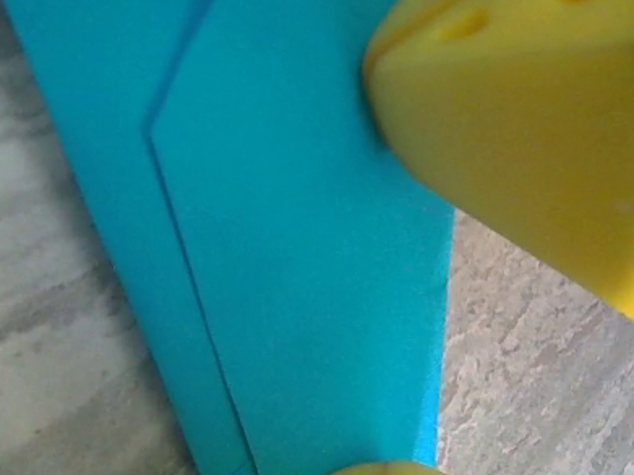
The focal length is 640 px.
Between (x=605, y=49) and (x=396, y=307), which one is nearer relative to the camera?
(x=605, y=49)

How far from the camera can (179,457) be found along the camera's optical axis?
7.4 centimetres

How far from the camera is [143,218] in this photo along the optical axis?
0.06 metres

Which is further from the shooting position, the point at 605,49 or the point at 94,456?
the point at 94,456

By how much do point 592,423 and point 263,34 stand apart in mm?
110

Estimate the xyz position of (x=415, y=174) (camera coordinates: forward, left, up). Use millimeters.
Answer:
(75, -12, 7)

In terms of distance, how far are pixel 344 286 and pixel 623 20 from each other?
44 mm

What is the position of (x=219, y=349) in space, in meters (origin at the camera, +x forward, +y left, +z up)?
(0.071, 0.011, -0.012)

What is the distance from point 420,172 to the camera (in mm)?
74

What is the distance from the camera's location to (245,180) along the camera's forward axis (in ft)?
0.22

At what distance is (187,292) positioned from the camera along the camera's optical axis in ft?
0.22

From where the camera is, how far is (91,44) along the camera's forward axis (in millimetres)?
58

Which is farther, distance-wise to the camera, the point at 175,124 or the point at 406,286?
the point at 406,286

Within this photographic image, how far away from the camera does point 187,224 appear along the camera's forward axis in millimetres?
66

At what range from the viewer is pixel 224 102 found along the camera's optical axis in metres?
0.07

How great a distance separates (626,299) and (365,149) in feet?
0.11
